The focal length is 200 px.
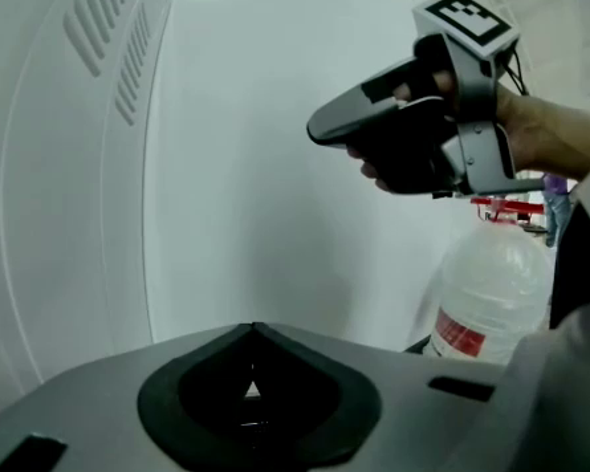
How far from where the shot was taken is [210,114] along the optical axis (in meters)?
0.206

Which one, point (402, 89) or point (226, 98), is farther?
point (226, 98)

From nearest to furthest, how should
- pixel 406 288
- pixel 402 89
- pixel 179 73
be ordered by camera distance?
pixel 402 89
pixel 179 73
pixel 406 288

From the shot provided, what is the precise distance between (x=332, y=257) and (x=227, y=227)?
0.169m

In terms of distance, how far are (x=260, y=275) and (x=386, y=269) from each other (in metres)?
0.258

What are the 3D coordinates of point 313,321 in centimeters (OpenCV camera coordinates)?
(3.3, 13.9, 31.7)

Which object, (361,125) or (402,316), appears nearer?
(361,125)

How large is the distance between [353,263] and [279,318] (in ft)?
0.503

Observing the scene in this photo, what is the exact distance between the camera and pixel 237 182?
234mm

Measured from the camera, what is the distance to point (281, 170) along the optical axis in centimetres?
26.0

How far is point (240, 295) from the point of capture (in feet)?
0.827

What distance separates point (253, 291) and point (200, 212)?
0.125 m

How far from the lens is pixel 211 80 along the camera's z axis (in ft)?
0.656

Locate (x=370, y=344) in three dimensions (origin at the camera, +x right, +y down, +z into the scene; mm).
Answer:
(169, 230, 402)

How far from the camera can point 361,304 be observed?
1.198 feet

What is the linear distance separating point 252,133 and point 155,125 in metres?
0.121

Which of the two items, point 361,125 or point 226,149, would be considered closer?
point 361,125

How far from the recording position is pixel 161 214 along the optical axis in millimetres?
196

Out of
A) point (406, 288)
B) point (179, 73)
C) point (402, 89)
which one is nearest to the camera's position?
point (402, 89)

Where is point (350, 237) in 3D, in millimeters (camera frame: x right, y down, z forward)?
(91, 3, 330)

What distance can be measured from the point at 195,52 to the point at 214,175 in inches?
6.96

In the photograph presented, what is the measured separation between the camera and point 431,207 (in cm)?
45.3

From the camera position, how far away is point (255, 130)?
0.236 metres
